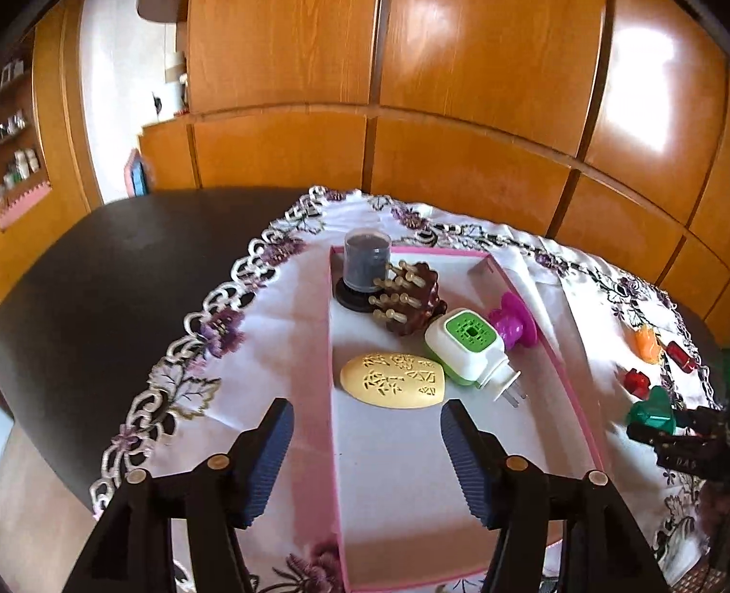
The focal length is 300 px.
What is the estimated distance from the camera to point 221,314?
270 millimetres

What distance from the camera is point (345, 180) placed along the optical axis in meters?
0.534

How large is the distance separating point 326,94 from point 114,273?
0.446m

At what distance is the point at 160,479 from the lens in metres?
0.060

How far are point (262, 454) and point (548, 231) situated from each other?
0.623 metres

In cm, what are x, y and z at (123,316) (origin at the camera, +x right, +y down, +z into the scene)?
(-28.4, 1.5, 26.2)

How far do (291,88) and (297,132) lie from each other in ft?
0.292

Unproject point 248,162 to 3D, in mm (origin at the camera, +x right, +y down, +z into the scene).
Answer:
(-236, -280, 530)

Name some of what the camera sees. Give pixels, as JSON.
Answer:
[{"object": "dark round desk", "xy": [104, 297]}]

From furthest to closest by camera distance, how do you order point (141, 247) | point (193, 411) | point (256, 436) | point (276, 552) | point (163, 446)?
point (141, 247)
point (193, 411)
point (163, 446)
point (276, 552)
point (256, 436)

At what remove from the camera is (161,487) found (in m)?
0.057

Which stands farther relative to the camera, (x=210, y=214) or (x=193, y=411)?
(x=210, y=214)

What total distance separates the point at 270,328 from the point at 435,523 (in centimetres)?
21.0

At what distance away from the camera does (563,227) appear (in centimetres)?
49.4

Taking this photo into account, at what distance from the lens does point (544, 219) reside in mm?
498

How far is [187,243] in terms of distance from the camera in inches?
14.79

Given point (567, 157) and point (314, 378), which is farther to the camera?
point (567, 157)

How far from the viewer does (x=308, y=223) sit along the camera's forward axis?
40.7 centimetres
